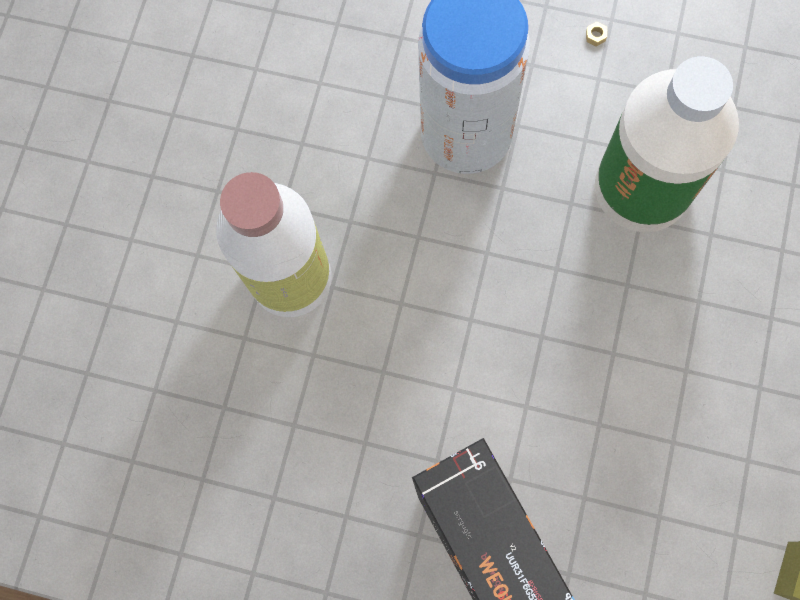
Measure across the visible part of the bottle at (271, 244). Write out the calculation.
Actual size ≈ 5.0 cm
Edges: (228, 261), (315, 227)
Size in pixels = sqrt((315 - 228)^2 + (261 - 227)^2) = 93 px
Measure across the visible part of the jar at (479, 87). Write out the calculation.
Actual size ≈ 5.7 cm
Edges: (419, 87), (522, 87)
Size in pixels = 522 - 419 = 103 px
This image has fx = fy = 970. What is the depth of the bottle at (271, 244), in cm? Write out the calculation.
Depth = focal length * actual size / size in pixels = 970 * 5.0 / 93 = 52.2 cm
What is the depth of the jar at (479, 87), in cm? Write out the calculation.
Depth = focal length * actual size / size in pixels = 970 * 5.7 / 103 = 53.7 cm
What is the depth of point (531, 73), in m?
0.648
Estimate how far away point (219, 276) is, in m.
0.621
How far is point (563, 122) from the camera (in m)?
0.639
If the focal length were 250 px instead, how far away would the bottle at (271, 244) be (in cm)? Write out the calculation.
Depth = focal length * actual size / size in pixels = 250 * 5.0 / 93 = 13.4 cm
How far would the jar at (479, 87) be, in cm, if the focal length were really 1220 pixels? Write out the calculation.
Depth = focal length * actual size / size in pixels = 1220 * 5.7 / 103 = 67.5 cm
